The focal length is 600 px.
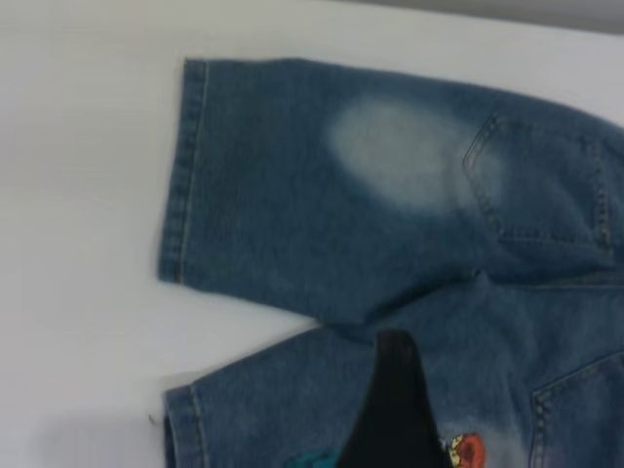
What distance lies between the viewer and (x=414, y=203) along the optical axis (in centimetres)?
48.3

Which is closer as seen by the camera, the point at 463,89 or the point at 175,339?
the point at 175,339

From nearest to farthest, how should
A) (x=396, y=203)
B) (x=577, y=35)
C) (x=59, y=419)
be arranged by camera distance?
(x=59, y=419)
(x=396, y=203)
(x=577, y=35)

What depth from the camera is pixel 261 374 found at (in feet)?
1.33

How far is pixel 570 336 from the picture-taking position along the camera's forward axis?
474mm

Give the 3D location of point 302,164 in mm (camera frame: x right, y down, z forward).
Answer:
(-12, -61, 463)

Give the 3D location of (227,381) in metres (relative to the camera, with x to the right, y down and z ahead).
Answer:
(-0.060, 0.093, 0.396)

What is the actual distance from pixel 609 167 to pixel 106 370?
0.46 m

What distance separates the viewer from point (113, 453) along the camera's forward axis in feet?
1.21

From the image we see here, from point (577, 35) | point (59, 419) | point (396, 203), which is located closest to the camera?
point (59, 419)

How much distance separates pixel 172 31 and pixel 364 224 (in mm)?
218

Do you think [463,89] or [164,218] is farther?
[463,89]

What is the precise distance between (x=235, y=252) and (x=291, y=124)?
0.12 meters

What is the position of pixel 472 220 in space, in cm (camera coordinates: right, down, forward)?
(12.7, -1.8, 49.4)

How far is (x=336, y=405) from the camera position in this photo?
40.9 cm

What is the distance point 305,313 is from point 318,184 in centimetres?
10.2

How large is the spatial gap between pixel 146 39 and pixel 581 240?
15.53 inches

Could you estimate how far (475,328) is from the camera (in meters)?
0.44

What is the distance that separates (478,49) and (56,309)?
0.43m

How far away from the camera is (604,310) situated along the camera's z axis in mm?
489

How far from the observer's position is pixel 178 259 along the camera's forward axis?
1.363 feet

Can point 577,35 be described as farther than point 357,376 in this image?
Yes

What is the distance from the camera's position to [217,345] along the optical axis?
15.98 inches
